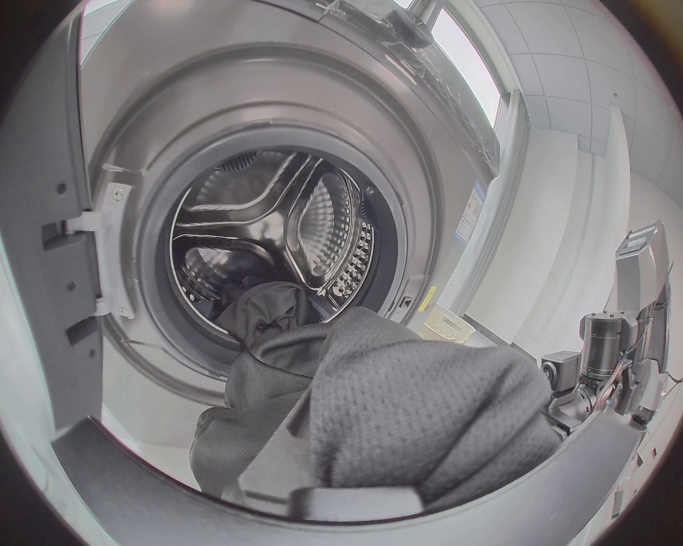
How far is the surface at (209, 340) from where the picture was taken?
21.1cm

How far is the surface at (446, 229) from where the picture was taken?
26.2cm

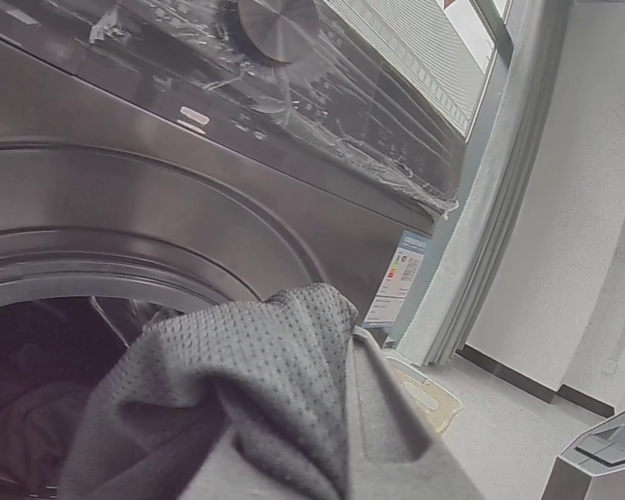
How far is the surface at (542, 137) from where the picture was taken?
205.0cm

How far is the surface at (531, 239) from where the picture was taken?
211.3cm

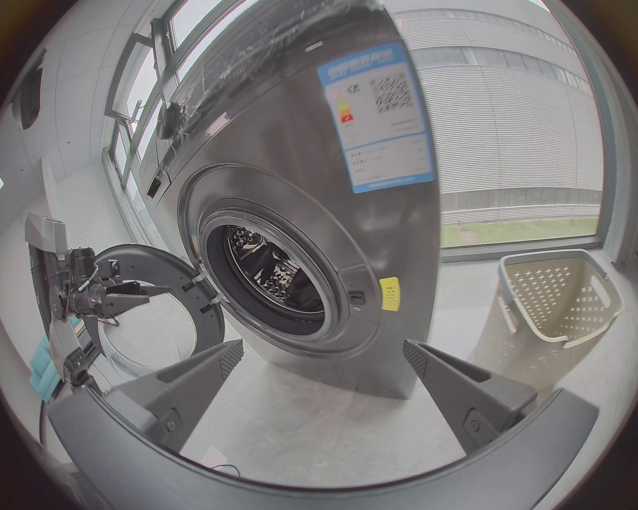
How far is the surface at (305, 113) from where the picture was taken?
11.8cm

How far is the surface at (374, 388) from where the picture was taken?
38.9cm

